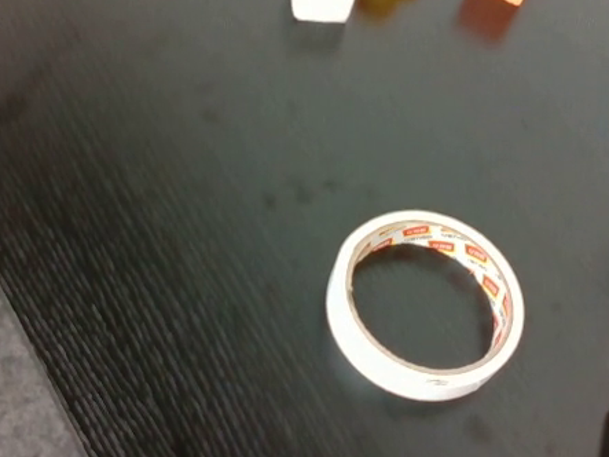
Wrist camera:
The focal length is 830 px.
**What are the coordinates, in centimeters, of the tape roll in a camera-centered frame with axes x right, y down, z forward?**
(5.5, -0.1, 36.4)

